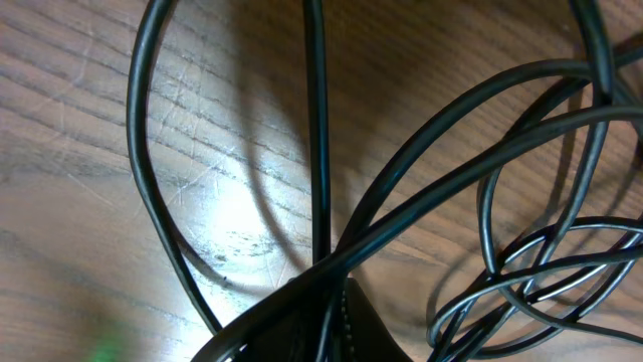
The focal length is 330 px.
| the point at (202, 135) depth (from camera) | 10cm |
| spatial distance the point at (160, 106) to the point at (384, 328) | 9cm |
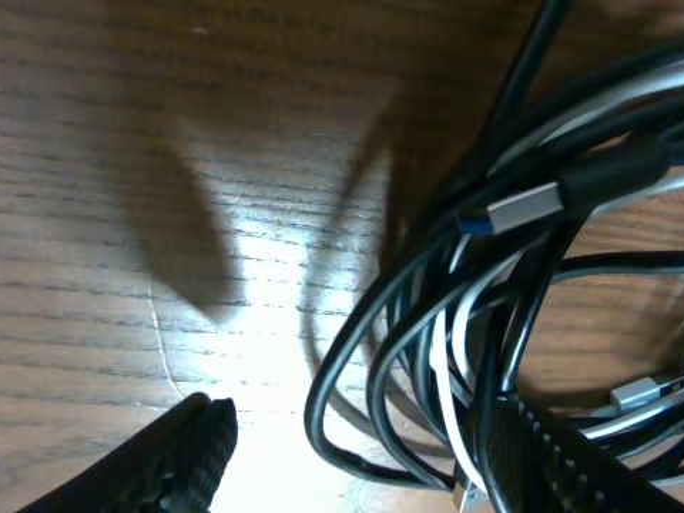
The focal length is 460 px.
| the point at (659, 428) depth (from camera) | 14cm |
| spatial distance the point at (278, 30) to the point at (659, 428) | 15cm |
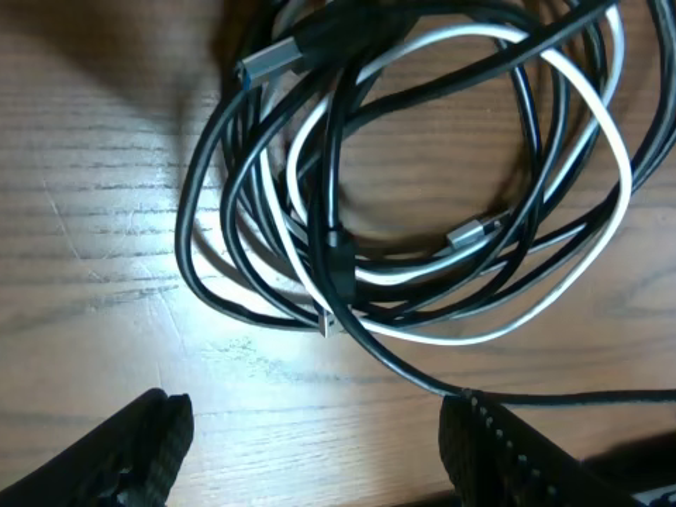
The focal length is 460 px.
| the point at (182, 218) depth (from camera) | 12cm |
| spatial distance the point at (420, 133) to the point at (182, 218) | 8cm |
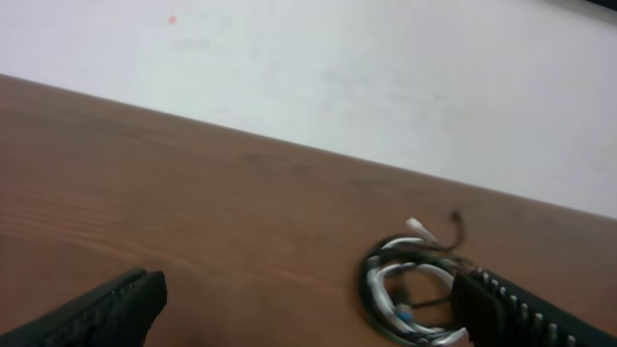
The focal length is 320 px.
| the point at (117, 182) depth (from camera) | 39cm |
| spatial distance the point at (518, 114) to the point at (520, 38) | 14cm |
